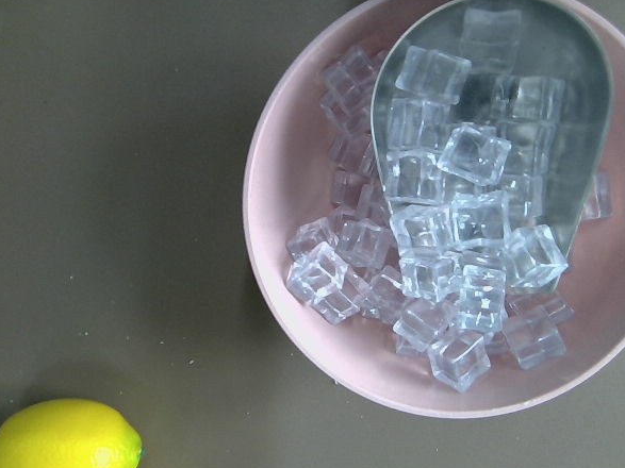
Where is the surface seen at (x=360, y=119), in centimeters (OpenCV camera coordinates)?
(2.6, -6.2, 26.5)

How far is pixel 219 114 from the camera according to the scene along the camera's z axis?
0.319 meters

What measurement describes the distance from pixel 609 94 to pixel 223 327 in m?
0.256

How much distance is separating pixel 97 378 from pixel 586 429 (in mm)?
338

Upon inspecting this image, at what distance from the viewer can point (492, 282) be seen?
0.237 metres

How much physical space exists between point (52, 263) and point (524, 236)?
29.4 centimetres

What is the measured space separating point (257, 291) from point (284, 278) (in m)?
0.081

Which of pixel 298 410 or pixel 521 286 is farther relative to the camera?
pixel 298 410

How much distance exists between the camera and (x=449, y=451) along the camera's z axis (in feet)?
1.108

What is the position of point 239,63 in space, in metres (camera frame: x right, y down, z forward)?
(-0.047, -0.109, 0.315)

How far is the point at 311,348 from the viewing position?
0.237 meters

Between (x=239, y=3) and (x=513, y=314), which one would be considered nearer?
(x=513, y=314)

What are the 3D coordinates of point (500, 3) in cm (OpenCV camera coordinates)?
(7.9, -9.6, 20.6)

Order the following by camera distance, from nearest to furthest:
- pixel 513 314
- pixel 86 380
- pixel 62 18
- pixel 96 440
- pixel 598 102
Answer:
pixel 598 102 < pixel 513 314 < pixel 96 440 < pixel 62 18 < pixel 86 380

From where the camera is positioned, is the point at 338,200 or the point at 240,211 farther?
the point at 240,211

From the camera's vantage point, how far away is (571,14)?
19.8 centimetres

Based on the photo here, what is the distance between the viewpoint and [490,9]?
8.18 inches

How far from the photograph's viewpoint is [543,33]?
20.9 centimetres

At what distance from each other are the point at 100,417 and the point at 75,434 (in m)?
0.018

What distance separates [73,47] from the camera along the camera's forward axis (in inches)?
12.50

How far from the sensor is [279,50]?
0.313 meters

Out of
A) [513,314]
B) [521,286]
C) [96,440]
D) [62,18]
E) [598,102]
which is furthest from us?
[62,18]

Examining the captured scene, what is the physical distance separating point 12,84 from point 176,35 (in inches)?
4.40
